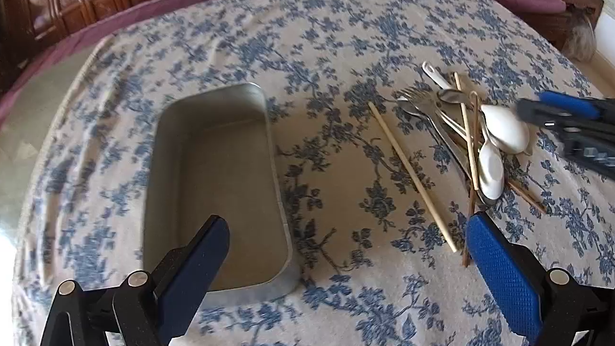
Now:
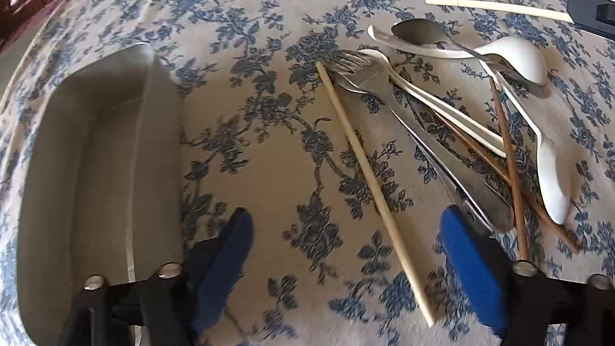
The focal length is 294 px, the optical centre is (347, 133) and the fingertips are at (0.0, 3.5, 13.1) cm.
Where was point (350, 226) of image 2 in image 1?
[399, 198]
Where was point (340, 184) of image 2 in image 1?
[391, 175]
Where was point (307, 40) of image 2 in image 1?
[357, 88]
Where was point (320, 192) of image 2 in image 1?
[379, 180]
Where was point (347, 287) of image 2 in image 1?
[401, 232]
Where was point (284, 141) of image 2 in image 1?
[353, 152]
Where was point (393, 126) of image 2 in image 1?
[419, 142]
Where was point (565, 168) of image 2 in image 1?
[534, 164]
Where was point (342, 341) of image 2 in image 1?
[401, 266]
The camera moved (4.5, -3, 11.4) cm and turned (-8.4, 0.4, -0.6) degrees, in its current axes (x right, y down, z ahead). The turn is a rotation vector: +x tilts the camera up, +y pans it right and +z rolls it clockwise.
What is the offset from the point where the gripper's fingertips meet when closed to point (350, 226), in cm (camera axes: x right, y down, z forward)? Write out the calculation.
Match in image 1: (399, 198)
Lens distortion: small
With the camera's turn undone = (399, 198) rotated by (8.4, -0.4, 0.6) degrees = (395, 154)
Parallax in y = 154 - 226 = -72 px
Pixels from centre = 154 - 133 = 21 px
Depth = (focal length × move down - pixels from centre × move ahead) / parallax = (294 × (-3) - 21 × 11.4) / (-72) = (-882 - 239.4) / (-72) = -1121.4 / (-72) = 15.6 cm
Right of the camera ≈ 0.2 cm
Down from the camera ≈ 5.1 cm
From the fingertips = (right, down, depth) - fingertips = (0.2, 5.1, 15.6) - (0.0, 3.5, 13.1) = (0.2, 1.6, 2.5) cm
Between the fingers? no
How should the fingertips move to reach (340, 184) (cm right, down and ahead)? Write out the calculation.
Match in image 1: (391, 175)
Lens distortion: small
With the camera's turn undone = (391, 175) rotated by (8.4, -0.4, 0.6) degrees = (388, 132)
Parallax in y = 132 - 184 = -52 px
Pixels from centre = 132 - 133 = -1 px
Depth = (focal length × move down - pixels from centre × move ahead) / parallax = (294 × (-3) - (-1) × 11.4) / (-52) = (-882 - (-11.4)) / (-52) = -870.6 / (-52) = 16.7 cm
Right of the camera = (x - centre x) × depth / focal length = (340 - 347) × 16.7 / 294 = -0.4 cm
Down from the camera = (y - centre y) × depth / focal length = (184 - 133) × 16.7 / 294 = 2.9 cm
From the fingertips = (right, down, depth) - fingertips = (-0.4, 2.9, 16.7) - (0.0, 3.5, 13.1) = (-0.4, -0.6, 3.6) cm
Between the fingers? no
